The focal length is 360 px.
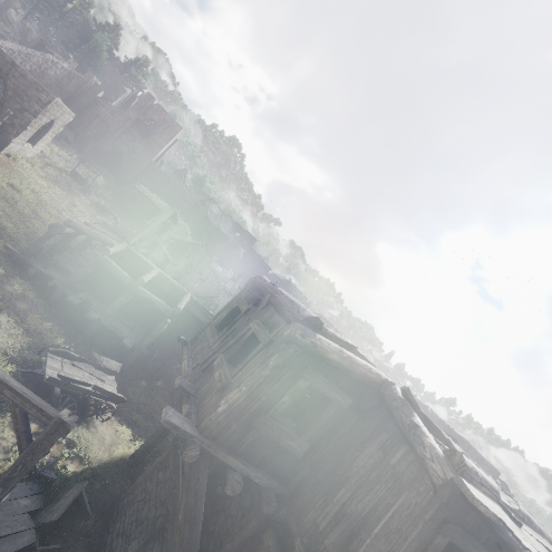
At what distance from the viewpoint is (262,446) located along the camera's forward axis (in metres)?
6.86

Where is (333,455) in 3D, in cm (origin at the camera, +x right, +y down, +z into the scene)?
(115, 355, 705)

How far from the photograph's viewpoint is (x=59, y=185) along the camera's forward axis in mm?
32293

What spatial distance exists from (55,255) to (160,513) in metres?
16.4

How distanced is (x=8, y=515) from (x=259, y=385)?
708 cm

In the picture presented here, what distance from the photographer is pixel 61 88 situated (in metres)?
42.6

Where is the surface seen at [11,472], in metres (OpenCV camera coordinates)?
(-4.28, 3.18, 5.88)

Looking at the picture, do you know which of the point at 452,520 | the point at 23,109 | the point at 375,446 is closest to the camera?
the point at 452,520

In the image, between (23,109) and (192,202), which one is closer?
(23,109)

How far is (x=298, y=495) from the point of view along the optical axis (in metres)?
6.89

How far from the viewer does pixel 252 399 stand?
6.62 meters

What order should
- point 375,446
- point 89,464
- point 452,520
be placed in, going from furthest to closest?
point 89,464 → point 375,446 → point 452,520

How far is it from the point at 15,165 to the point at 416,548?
3345cm

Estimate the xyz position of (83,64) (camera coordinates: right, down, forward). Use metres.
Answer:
(-28.24, -31.03, 52.78)

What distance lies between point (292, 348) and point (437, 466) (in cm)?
295

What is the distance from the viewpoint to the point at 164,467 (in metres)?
11.1

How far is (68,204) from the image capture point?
30.9 metres

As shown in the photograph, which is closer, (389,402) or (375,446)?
(375,446)

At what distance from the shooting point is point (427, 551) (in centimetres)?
536

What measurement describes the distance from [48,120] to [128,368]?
22269 mm

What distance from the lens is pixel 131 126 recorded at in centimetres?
4667

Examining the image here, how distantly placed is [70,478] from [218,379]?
761 cm

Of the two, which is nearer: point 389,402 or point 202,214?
point 389,402
